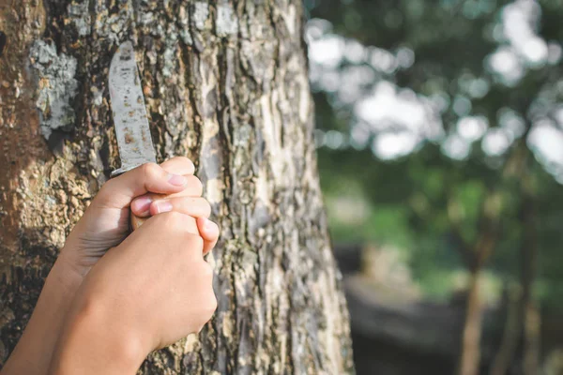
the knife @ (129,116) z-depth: 56.0cm.
